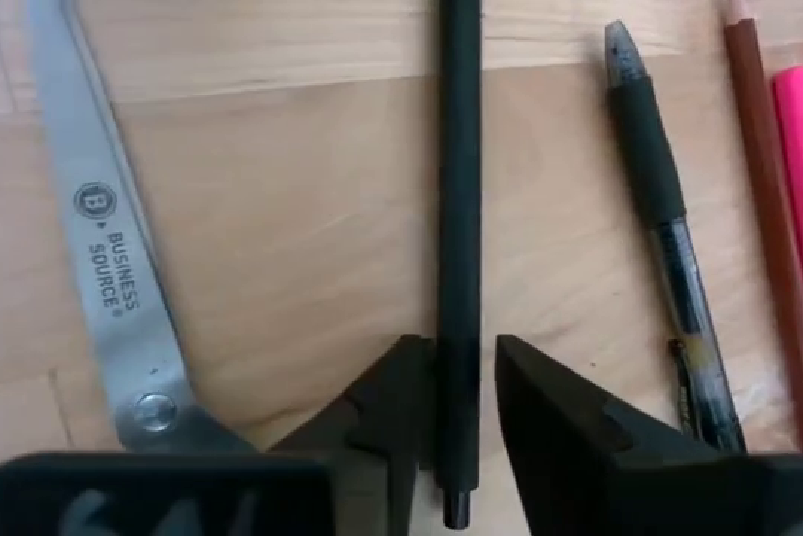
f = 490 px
Give the sideways, vertical and forward/back distances from the fingertips to the scissors at 101,268. [centimetres] Leave out the unit. Positive means left and down and forward. (5.6, -3.1, -2.9)
distance from fingertips to the brown pencil at 762,194? [centimetres] Leave out the unit. 9.2
Should you shift left or right to be lined up with the black grip pen at 663,224? right
The thin black pen at 458,224 is how far from the camera? [centimetres] Leave out the unit. 9.2
For alignment with the black grip pen at 663,224, how much vertical motion in the tool frame does the gripper need? [centimetres] Leave out the unit. Count down as positive. -2.6
Along the line the hand is pointing, how far ahead of the fingertips does the black grip pen at 663,224 lie? [centimetres] Leave out the unit. 1.3
